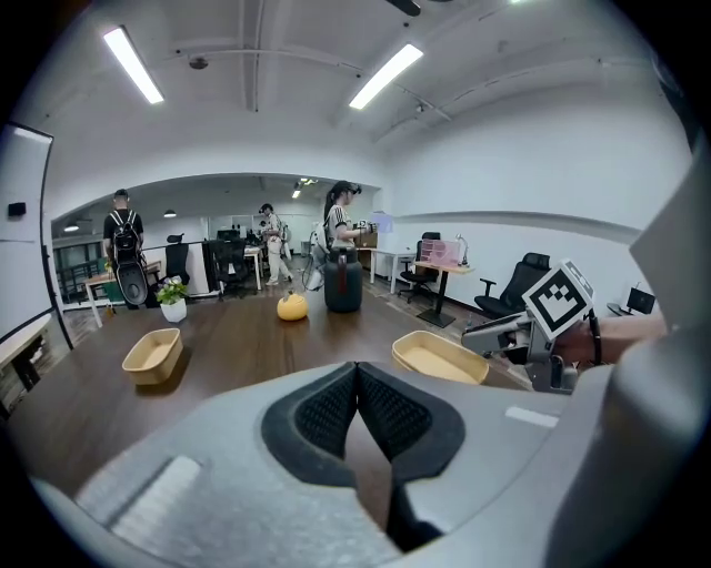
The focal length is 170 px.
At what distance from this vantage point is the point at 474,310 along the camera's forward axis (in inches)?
86.86

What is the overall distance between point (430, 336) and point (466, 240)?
2.507 meters

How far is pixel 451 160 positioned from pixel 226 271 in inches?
151.15

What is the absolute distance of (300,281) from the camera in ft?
12.124

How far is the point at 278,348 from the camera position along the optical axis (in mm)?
362

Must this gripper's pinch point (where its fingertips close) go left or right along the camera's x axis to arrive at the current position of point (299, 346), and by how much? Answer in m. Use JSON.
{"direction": "left", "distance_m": 0.141}

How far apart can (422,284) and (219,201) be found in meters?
6.205

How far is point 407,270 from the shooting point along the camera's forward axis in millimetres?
2872

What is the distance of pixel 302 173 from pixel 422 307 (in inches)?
119.98

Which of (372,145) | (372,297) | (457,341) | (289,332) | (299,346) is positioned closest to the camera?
(299,346)

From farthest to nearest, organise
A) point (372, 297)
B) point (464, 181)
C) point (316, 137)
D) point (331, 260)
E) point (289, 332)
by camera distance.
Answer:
point (316, 137) > point (464, 181) > point (372, 297) > point (331, 260) > point (289, 332)

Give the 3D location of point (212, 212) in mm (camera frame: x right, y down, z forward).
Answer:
(-4486, -2254, 4131)

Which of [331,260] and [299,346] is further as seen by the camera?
[331,260]

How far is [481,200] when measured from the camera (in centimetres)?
179.5

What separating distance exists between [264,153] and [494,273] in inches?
158.08

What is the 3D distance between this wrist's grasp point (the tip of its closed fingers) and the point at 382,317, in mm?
434

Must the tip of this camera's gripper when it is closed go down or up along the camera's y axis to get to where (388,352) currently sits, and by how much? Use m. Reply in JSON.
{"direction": "down", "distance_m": 0.105}

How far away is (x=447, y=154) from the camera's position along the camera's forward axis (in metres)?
2.028

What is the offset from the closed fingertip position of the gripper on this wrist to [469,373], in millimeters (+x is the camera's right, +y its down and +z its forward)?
(209, 118, 150)

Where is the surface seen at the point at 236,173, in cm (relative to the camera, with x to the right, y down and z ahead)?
(-198.4, -184.4, 215.9)

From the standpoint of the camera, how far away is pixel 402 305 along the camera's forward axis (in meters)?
2.514

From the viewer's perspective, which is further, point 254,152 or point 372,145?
point 372,145

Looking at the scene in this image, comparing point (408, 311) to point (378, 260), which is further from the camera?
point (378, 260)

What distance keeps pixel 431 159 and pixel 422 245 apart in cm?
172.8

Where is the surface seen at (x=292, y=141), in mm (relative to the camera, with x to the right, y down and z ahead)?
(-1101, -2530, 2349)

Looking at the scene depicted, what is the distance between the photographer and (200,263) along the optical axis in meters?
2.226

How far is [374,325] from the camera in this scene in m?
0.485
